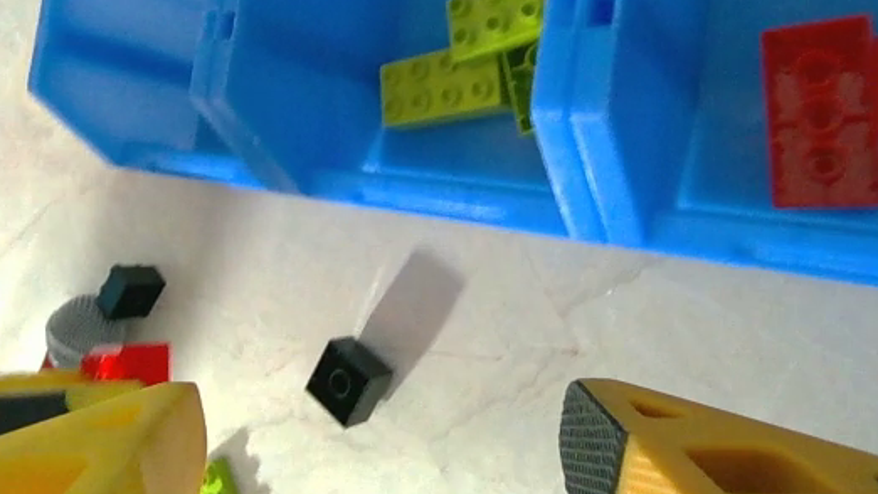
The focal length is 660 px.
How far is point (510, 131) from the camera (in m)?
0.312
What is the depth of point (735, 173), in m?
0.252
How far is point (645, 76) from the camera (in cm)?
20.2
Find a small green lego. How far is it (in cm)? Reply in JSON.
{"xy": [495, 15], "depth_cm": 28.1}
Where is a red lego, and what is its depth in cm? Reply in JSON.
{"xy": [816, 64], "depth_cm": 22.6}
